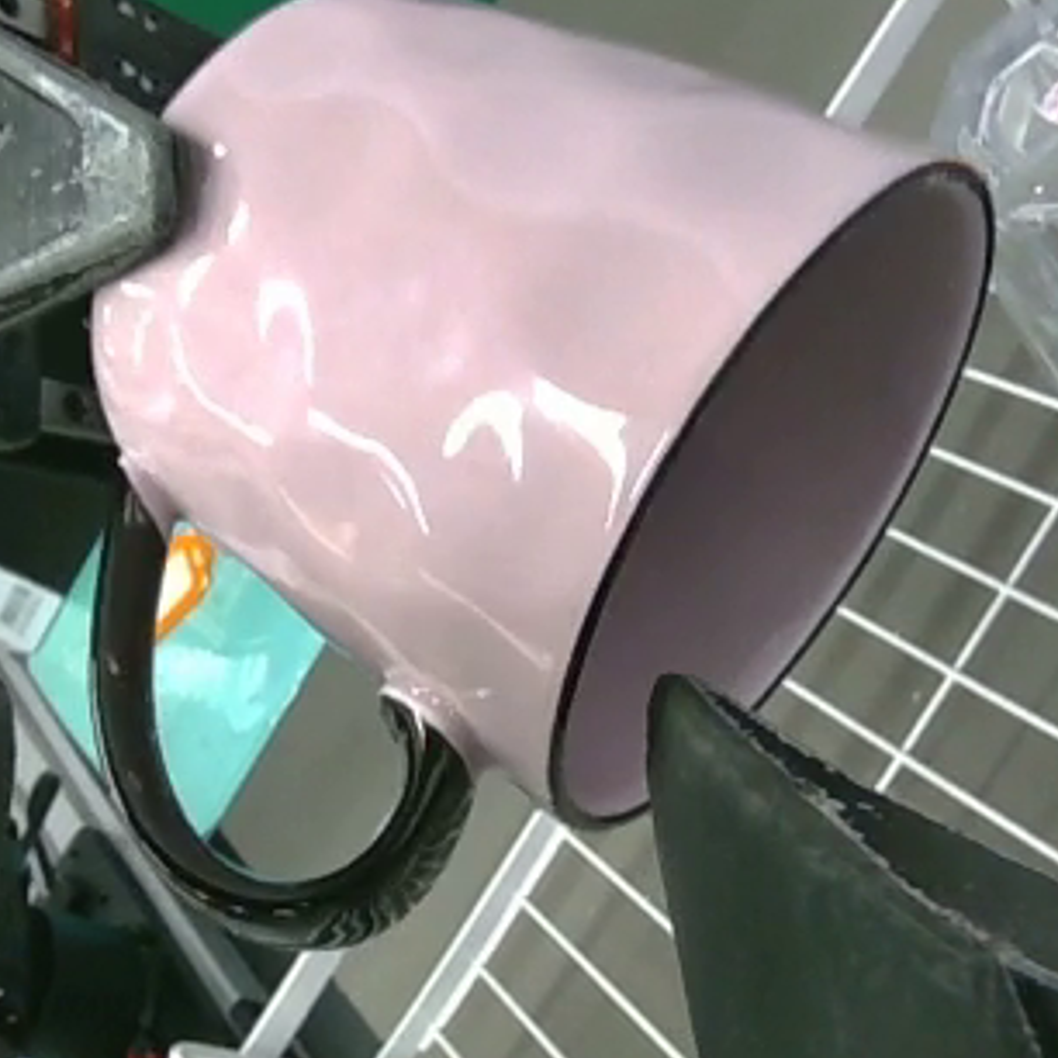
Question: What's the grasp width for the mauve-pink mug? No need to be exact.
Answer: I'd estimate 11 centimetres.

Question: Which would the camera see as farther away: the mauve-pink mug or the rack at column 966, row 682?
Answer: Farther: the rack

